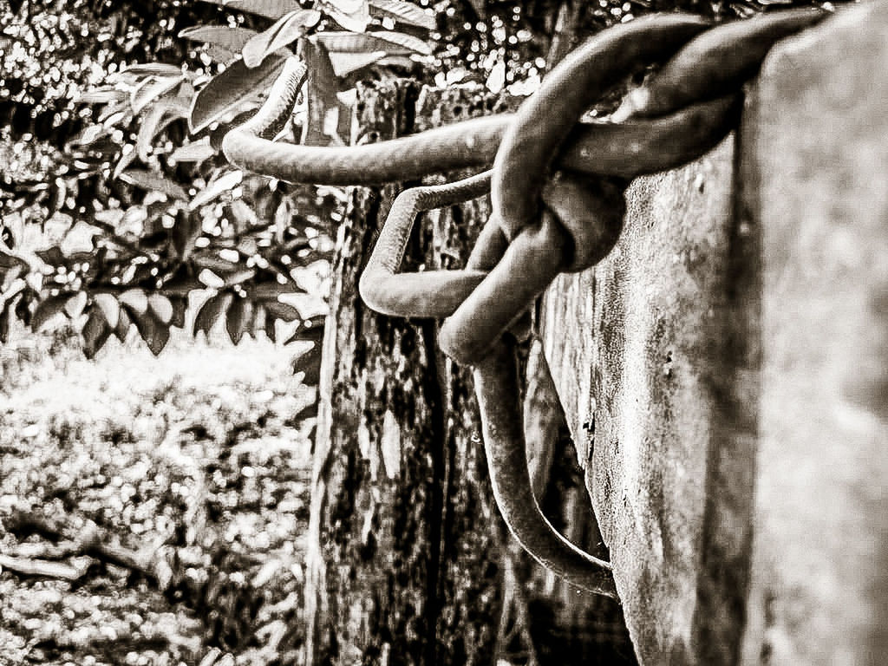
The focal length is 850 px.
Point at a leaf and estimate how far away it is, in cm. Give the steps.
Position in the image: (373, 42)
Edges: (312, 38), (431, 47)
Apparent size = √((431 − 312)² + (47 − 38)²) = 119 px
Physical size ≈ 9.0 cm
Distance from the camera = focal length × physical size ÷ apparent size = 850 × 9.0 ÷ 119 = 64.3 cm
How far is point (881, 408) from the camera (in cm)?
12.6
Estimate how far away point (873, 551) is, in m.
0.13
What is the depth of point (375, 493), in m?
0.54
